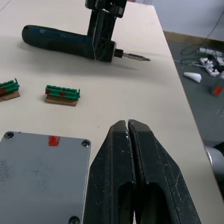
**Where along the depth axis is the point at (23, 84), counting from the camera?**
251 mm

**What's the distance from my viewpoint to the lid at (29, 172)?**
127 mm

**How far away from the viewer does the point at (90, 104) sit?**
245 mm

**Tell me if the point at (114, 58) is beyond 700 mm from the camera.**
no

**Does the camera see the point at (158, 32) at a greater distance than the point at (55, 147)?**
yes

